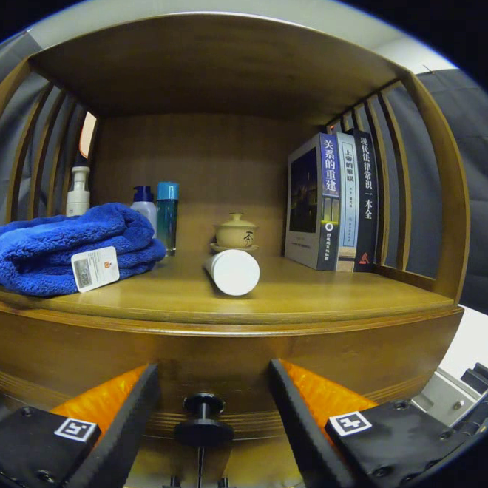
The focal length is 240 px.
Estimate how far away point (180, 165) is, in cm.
46.7
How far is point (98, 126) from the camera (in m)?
0.418
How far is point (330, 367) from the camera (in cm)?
14.7
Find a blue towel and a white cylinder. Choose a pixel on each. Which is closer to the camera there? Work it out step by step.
Blue towel: at (26, 248), depth ≈ 12.9 cm
White cylinder: at (233, 270), depth ≈ 19.1 cm
Depths: 12.9 < 19.1
Answer: blue towel
